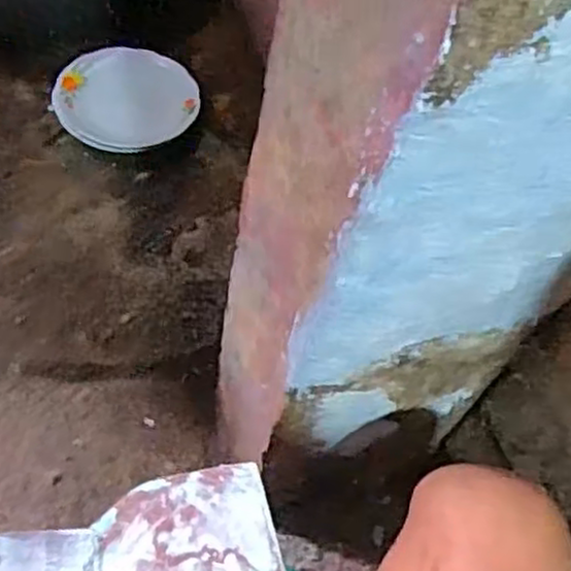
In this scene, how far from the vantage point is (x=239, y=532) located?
1.053ft

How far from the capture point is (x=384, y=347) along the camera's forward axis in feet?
1.651

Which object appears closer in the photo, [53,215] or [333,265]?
[333,265]

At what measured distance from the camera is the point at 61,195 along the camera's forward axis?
1045 millimetres

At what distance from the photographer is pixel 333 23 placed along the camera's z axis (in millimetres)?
341

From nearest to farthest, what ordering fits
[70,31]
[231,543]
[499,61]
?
[499,61], [231,543], [70,31]

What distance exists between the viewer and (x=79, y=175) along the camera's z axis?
1060 mm

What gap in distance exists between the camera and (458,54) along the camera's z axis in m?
0.268

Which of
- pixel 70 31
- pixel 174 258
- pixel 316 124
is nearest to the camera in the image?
pixel 316 124

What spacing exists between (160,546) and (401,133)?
194mm

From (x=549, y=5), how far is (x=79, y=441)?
0.664 metres

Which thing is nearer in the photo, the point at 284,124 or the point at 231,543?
the point at 231,543

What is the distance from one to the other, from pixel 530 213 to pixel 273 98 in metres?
0.153

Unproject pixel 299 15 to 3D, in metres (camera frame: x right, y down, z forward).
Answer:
(0.007, -0.134, 0.368)

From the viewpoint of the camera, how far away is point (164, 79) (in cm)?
112.6

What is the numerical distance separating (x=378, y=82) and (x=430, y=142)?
0.033m

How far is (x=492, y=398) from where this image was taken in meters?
0.655

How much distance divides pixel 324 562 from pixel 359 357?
352 mm

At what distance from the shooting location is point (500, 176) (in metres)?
0.353

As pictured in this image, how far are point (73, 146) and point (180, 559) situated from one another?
86.7 centimetres

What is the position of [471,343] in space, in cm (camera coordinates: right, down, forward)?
(12.9, 4.0, 54.3)

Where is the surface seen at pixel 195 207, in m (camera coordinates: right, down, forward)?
(-0.123, -0.106, 1.016)

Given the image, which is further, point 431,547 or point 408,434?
point 408,434
